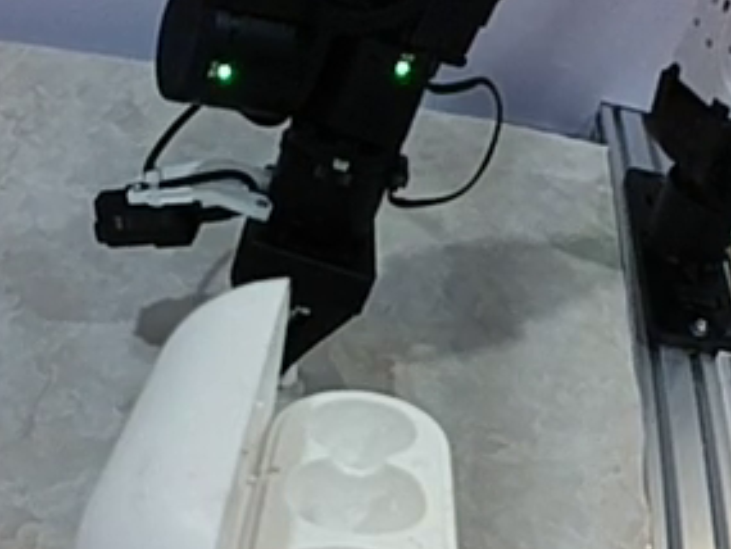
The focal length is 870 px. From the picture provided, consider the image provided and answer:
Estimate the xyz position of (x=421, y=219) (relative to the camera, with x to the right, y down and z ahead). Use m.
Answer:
(0.041, -0.040, 0.628)

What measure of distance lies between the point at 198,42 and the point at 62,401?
8.87 inches

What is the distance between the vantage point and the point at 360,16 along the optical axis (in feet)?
1.18

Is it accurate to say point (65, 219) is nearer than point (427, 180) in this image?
Yes

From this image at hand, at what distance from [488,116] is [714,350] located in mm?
341

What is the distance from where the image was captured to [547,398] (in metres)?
0.51

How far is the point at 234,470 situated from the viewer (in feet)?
0.26

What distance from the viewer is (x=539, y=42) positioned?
76.5 centimetres

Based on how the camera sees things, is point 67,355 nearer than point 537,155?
Yes

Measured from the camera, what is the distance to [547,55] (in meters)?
0.77

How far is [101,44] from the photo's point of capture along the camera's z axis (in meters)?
0.82

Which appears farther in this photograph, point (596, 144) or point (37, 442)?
point (596, 144)

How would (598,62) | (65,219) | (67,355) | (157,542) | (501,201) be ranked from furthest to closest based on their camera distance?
(598,62) → (501,201) → (65,219) → (67,355) → (157,542)

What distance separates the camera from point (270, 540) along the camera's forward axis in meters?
0.09

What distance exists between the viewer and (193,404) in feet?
0.28

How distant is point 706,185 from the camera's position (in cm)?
54.7

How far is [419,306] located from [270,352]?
1.516 ft

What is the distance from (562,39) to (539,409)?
1.300ft

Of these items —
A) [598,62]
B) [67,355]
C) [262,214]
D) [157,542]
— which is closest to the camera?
[157,542]

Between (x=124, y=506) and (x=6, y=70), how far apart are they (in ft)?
2.42

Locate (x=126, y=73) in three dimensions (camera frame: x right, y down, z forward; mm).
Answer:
(-209, -177, 735)

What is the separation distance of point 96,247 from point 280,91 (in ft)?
0.80

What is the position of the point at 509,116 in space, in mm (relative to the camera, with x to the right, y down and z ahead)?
(137, -150, 817)
